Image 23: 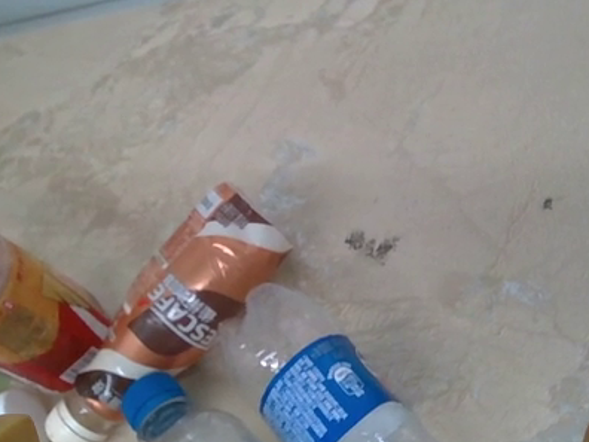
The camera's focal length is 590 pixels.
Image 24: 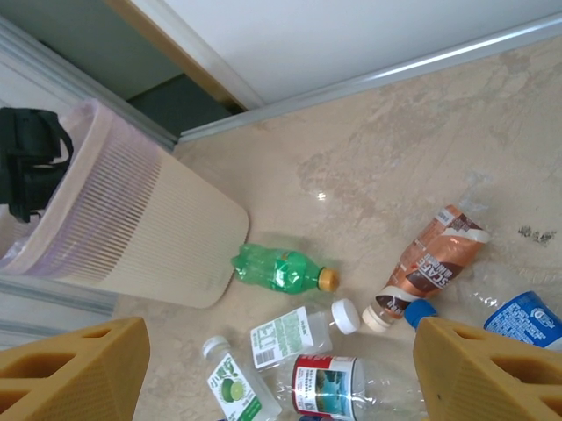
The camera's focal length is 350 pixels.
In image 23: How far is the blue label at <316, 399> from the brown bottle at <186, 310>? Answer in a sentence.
The distance is about 8.6cm.
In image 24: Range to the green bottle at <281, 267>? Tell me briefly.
Estimated at 47.8cm.
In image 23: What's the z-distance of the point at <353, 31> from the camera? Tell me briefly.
Around 43.9cm.
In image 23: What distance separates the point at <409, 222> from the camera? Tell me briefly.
34.1cm.
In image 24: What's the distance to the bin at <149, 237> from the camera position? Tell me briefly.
44.8cm.
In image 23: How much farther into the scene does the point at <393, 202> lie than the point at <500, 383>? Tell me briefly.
About 7.2cm.
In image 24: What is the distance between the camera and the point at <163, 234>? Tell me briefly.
46.2cm or so.
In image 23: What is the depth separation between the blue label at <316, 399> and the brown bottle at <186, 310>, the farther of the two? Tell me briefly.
Roughly 4.9cm farther from the camera.
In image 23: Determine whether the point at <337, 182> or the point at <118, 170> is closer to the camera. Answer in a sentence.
The point at <337, 182> sits closer.
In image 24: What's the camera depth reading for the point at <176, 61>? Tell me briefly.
About 78.7cm from the camera.
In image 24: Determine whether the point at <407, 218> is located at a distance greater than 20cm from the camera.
Yep.
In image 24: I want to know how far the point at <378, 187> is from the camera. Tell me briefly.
About 50.3cm from the camera.
